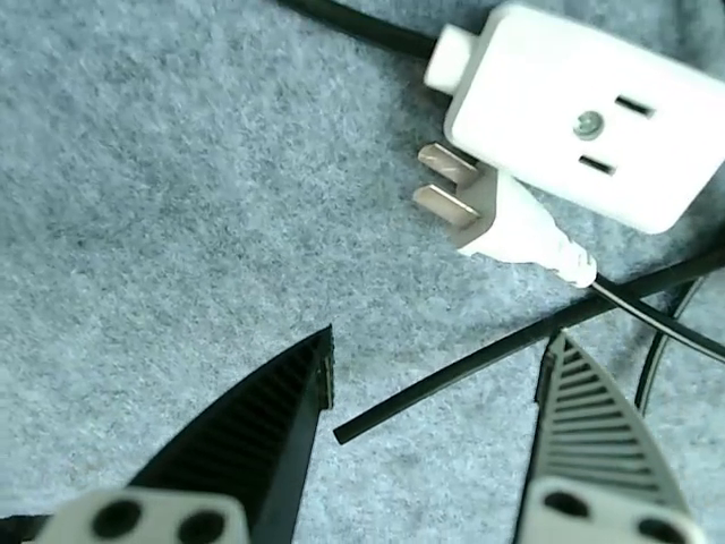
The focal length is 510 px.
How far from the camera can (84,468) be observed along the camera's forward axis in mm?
218

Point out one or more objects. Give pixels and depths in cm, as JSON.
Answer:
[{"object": "white outlet socket", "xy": [578, 113], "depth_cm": 9.2}, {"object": "white two-prong plug", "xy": [493, 217], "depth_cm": 10.4}]

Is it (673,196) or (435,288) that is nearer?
(673,196)

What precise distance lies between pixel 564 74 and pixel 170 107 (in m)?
0.09

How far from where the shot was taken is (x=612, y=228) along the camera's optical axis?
0.418 feet

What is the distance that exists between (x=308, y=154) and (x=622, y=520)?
95mm

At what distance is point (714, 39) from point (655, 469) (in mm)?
82

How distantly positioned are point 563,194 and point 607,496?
55 millimetres

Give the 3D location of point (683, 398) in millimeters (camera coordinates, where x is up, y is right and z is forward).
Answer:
(-38, 98, 156)

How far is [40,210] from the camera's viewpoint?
0.14 m

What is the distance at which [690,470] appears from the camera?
0.18m

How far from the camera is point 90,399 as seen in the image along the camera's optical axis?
19.0 cm

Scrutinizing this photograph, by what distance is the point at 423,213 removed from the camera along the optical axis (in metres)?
0.13

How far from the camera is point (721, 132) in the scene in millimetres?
89

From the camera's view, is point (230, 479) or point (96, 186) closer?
point (230, 479)

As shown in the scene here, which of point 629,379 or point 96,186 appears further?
point 629,379

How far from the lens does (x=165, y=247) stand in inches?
5.68

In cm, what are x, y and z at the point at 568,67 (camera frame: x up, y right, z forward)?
(3.5, 3.6, 8.9)
